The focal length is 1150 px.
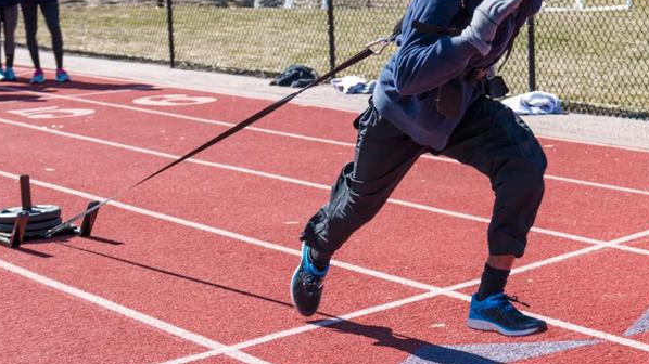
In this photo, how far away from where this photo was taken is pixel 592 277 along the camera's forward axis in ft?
19.8

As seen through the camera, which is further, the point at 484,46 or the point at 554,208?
the point at 554,208

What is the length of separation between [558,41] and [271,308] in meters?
12.6

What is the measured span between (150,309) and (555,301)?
1.99 meters

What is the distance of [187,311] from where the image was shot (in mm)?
5616

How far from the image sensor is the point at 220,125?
38.2 ft

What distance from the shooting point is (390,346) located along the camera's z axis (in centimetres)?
501

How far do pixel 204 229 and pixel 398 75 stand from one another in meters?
3.18

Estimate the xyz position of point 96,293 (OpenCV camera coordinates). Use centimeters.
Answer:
(-119, 58, 597)

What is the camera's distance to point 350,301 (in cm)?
570

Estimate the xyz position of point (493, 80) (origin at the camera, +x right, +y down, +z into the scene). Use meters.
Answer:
(0.72, -0.43, 4.87)

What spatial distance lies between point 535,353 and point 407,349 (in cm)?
55

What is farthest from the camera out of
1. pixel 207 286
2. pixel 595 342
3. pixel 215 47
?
pixel 215 47

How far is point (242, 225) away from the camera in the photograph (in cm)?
741

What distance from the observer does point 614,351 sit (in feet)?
15.9

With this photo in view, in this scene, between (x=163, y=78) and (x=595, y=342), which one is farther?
(x=163, y=78)

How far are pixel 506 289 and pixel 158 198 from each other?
131 inches

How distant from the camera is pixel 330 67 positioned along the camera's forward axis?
15209mm

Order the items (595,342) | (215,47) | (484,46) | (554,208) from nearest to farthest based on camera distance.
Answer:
(484,46)
(595,342)
(554,208)
(215,47)

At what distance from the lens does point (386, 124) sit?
4.75 m

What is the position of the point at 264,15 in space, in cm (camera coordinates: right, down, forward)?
(-111, -308, 2123)

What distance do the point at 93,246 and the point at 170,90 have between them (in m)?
7.77

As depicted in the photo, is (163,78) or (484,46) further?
(163,78)
